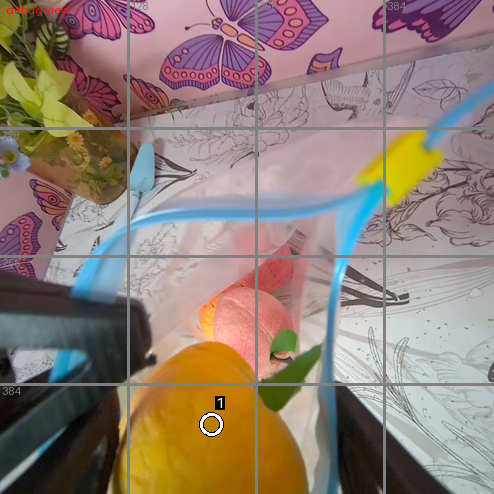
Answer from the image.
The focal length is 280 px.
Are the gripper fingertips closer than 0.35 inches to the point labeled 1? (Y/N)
N

